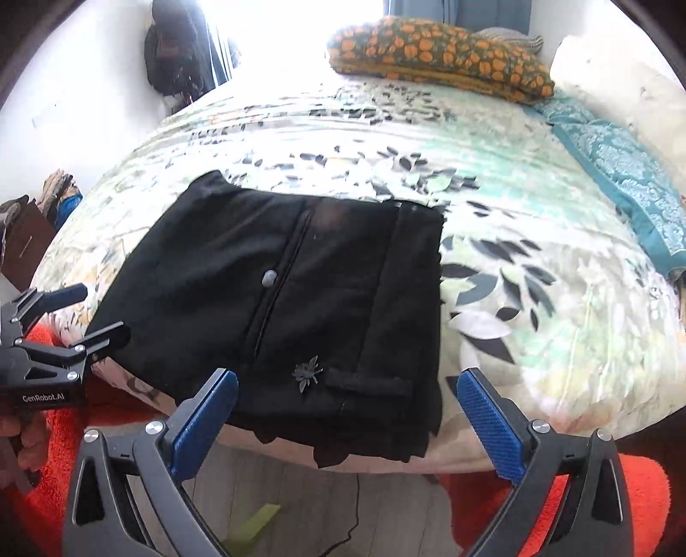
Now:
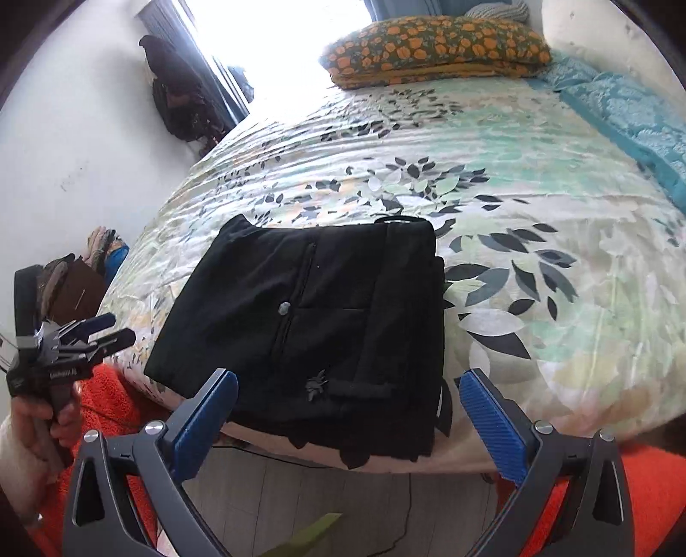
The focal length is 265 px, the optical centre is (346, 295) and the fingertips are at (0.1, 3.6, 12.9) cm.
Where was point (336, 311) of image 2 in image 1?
[332, 291]
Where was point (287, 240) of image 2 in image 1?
[274, 204]
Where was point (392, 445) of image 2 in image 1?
[383, 444]
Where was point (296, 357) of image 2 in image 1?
[280, 339]
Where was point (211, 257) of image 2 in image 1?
[176, 211]
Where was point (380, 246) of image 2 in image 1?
[389, 228]
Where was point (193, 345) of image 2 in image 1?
[146, 310]
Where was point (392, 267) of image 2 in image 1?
[402, 253]
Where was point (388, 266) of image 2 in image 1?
[401, 249]
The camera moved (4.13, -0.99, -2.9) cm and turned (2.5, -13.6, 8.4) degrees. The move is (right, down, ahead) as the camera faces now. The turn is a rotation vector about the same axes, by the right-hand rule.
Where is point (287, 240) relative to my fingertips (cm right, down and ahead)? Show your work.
Match in image 1: (274, 204)
Lens distortion: small
Corrected for the turn = (274, 204) rotated by (-2.5, 13.6, -8.4) degrees = (328, 226)
Shift in x = 328 - 287 = 41 px
Pixels from centre = 328 - 346 = -18 px
Depth = (focal length * move right - pixels from centre * move ahead) / shift = (265 * 4.13 - (-18) * (-2.9)) / 41 = (1094.45 - 52.2) / 41 = 1042.25 / 41 = 25.4 cm
Right of the camera ~ -5.9 cm
Down from the camera ~ -5.4 cm
Offset = (right, down, depth) - fingertips = (-5.9, -5.4, 25.4) - (0.1, 3.6, 12.9) = (-6.0, -9.0, 12.5) cm
Would the fingertips close on that exact spot? no
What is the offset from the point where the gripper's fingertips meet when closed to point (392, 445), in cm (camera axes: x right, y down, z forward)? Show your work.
Match in image 1: (383, 444)
Lens distortion: noticeable, but triangulation still works here
Corrected for the turn = (383, 444) rotated by (-2.5, 13.6, -8.4) degrees = (478, 459)
Shift in x = 478 - 392 = 86 px
Pixels from centre = 478 - 346 = 132 px
Depth = (focal length * move right - pixels from centre * move ahead) / shift = (265 * 4.13 - 132 * (-2.9)) / 86 = (1094.45 - (-382.8)) / 86 = 1477.25 / 86 = 17.2 cm
Right of the camera ~ 3.4 cm
Down from the camera ~ 11.2 cm
Offset = (right, down, depth) - fingertips = (3.4, 11.2, 17.2) - (0.1, 3.6, 12.9) = (3.3, 7.6, 4.3) cm
Would the fingertips close on that exact spot? no
